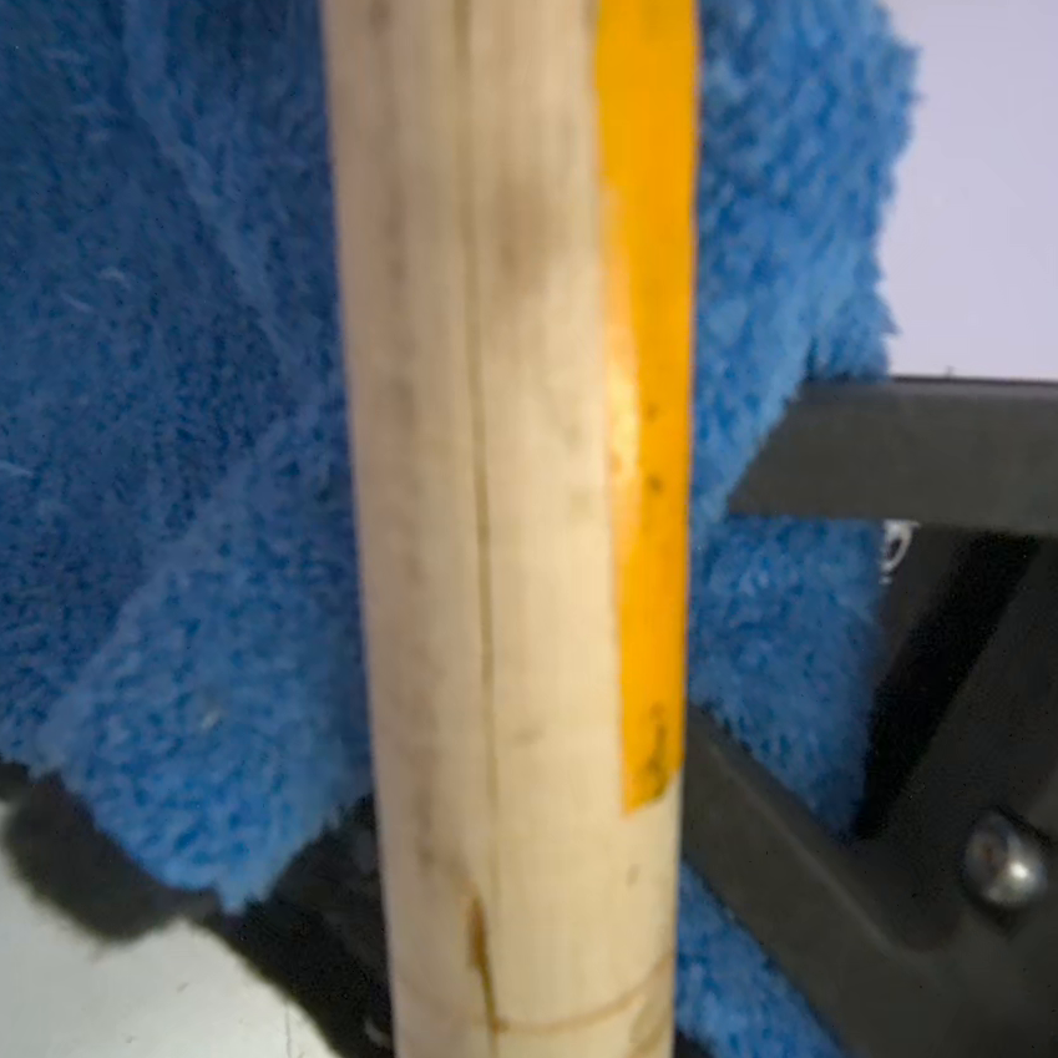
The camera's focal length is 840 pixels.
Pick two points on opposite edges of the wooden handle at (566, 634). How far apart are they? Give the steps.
Physical span ≈ 2.4 cm
Edge pixels: (365, 634), (684, 634)
Span in pixels = 684 − 365 = 319 px
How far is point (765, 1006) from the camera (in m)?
0.083
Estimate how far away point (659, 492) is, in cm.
6.0
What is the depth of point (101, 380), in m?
0.091
